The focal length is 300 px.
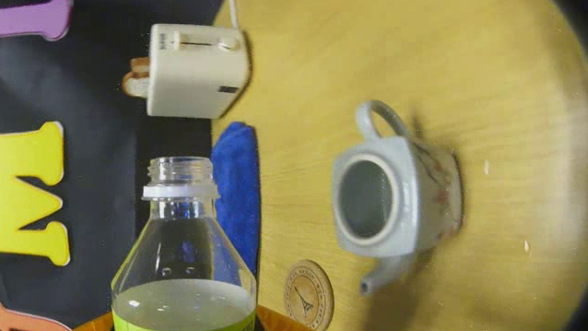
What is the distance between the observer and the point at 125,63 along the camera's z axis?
497mm

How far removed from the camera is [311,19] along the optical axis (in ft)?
0.867

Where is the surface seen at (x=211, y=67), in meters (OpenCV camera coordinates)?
(-0.101, -0.151, 0.368)

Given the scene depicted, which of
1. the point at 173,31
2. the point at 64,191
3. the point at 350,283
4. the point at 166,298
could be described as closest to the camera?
the point at 166,298

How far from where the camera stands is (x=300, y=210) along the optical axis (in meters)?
0.302

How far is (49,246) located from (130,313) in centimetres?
54.0

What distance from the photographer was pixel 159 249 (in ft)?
0.274

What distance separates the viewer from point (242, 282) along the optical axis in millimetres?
93

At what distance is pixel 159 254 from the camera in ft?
0.271

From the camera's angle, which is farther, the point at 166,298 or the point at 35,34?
the point at 35,34

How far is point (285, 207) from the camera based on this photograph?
0.332 meters

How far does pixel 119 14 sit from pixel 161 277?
65.4 cm

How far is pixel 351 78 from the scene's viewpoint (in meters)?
0.225

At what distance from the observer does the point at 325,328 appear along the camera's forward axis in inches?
9.11

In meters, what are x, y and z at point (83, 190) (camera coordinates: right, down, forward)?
(-0.384, 0.049, 0.440)

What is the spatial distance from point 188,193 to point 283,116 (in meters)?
0.263

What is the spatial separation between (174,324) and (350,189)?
102 mm

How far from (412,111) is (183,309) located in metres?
0.170

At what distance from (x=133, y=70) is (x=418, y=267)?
466 millimetres

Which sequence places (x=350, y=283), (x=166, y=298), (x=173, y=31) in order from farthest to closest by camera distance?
(x=173, y=31) > (x=350, y=283) > (x=166, y=298)

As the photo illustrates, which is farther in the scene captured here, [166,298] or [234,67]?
[234,67]

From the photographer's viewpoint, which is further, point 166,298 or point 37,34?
point 37,34

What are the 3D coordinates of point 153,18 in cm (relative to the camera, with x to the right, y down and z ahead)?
(-26.4, -37.1, 51.3)
